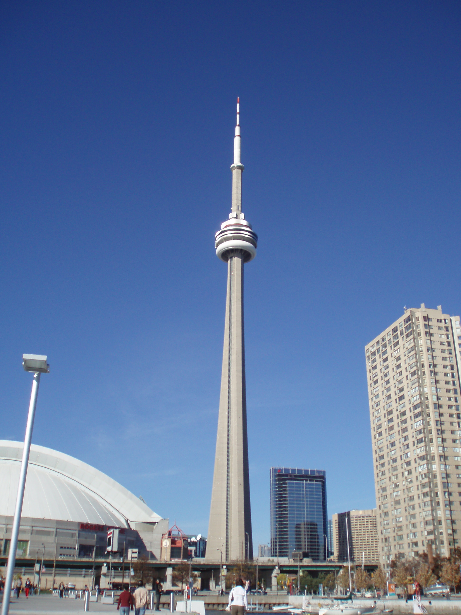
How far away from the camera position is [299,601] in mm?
65375

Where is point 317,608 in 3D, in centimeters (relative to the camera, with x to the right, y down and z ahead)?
(888, 3074, 5609)

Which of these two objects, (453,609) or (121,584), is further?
(121,584)

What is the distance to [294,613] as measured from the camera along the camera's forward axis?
172ft

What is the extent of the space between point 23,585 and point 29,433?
67185 mm

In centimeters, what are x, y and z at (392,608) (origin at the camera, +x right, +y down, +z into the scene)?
(1392, 2577, 4712)

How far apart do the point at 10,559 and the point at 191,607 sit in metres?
21.8

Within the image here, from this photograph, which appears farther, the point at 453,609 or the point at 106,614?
the point at 453,609

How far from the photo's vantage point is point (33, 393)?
18.4 meters

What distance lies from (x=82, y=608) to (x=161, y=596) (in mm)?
37362

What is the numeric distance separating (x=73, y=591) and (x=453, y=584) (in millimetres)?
44501

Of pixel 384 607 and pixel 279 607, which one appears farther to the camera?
pixel 279 607

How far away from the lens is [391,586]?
70.2 m

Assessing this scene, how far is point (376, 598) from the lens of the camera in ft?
181

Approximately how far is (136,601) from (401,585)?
6953 centimetres

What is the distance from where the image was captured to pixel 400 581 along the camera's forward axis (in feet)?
254

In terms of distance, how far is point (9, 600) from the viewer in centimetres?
1688

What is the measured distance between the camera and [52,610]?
1000 inches

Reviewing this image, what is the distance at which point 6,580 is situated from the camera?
15.3m

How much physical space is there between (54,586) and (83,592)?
25552mm

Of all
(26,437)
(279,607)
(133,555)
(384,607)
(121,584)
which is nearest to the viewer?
(26,437)

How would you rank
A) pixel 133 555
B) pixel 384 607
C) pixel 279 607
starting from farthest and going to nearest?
pixel 279 607 > pixel 384 607 > pixel 133 555

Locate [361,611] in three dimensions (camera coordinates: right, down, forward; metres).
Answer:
(10.32, 24.01, 43.41)
